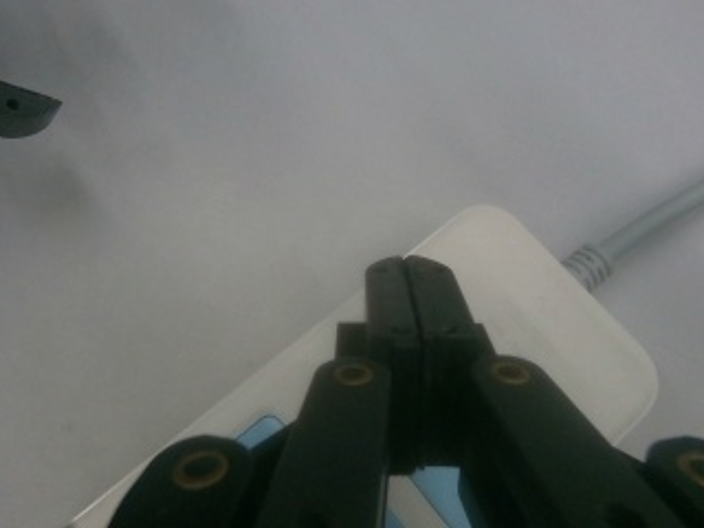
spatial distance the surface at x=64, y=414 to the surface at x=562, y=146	190 millimetres
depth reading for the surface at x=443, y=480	113 millimetres
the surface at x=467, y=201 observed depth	168 millimetres
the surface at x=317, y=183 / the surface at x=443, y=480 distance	104 millimetres
